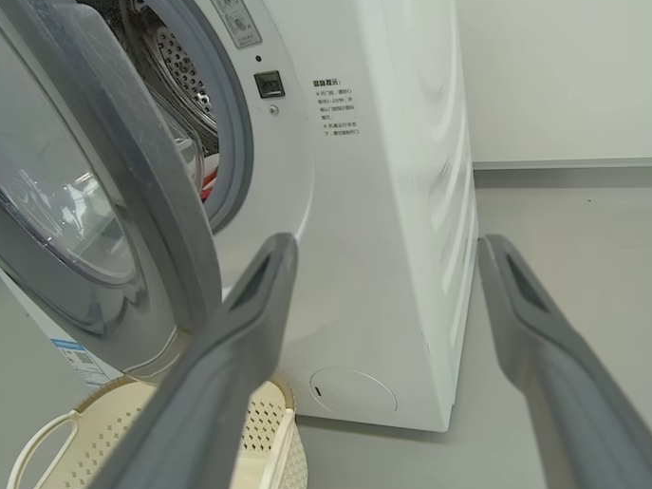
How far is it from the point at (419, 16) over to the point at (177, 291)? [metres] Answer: 0.320
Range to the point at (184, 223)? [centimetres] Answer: 25.9
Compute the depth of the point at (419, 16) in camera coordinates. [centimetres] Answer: 41.4
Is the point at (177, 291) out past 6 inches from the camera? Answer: yes
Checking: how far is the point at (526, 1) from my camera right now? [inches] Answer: 28.1
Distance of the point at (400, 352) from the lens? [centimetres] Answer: 47.8
